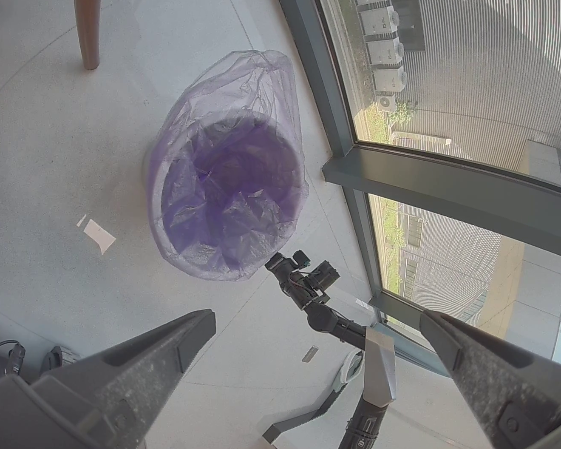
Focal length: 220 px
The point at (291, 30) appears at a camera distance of 44.2 cm.
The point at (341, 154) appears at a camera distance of 69.8 cm.
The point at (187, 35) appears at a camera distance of 32.2 cm.
